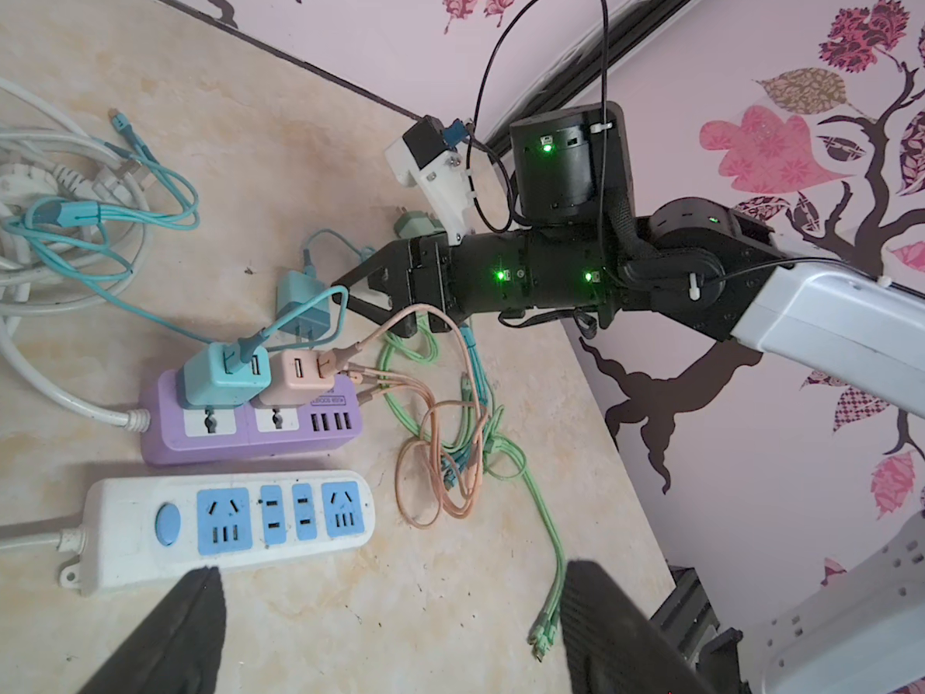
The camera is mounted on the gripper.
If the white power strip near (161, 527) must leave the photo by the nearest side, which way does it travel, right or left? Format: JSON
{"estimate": "left"}

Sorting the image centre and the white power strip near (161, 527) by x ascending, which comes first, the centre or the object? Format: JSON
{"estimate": "the object"}

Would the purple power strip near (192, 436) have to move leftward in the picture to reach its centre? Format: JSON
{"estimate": "no"}

